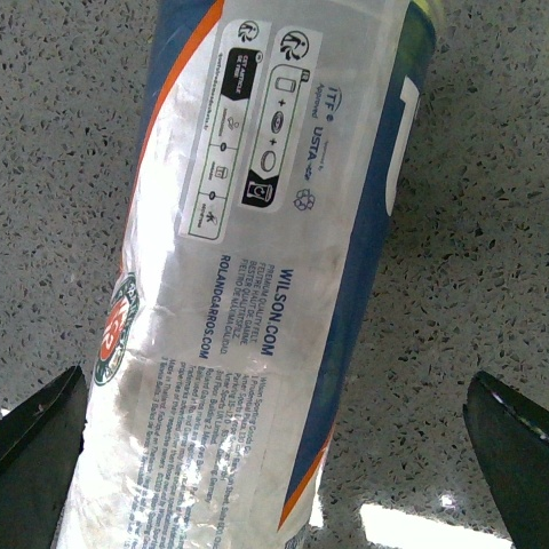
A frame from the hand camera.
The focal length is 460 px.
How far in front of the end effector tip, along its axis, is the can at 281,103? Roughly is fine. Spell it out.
two centimetres

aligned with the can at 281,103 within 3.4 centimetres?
no

